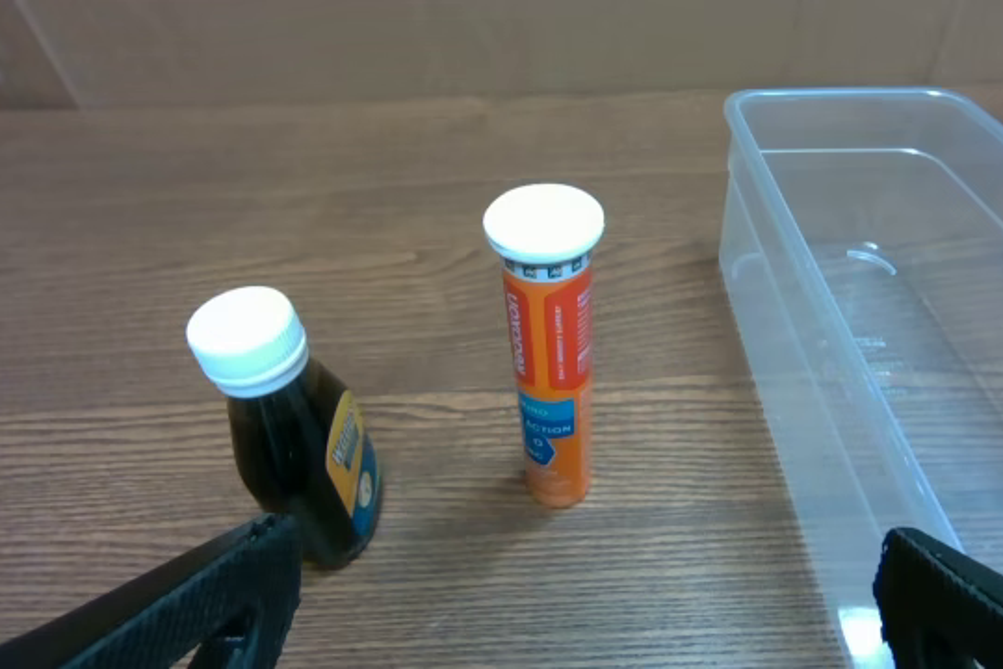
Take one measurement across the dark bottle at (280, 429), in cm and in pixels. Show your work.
Actual size ~ 4.2 cm
Endpoints: (234, 448), (353, 401)
Size in pixels = sqrt((353 - 234)**2 + (448 - 401)**2) = 128 px
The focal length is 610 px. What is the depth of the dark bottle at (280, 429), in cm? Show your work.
Depth = focal length * actual size / size in pixels = 610 * 4.2 / 128 = 20.0 cm
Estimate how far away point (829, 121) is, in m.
0.329
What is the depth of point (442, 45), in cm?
53.5
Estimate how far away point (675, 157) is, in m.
0.479
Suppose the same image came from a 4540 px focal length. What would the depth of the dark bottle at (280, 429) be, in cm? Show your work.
Depth = focal length * actual size / size in pixels = 4540 * 4.2 / 128 = 149.0 cm
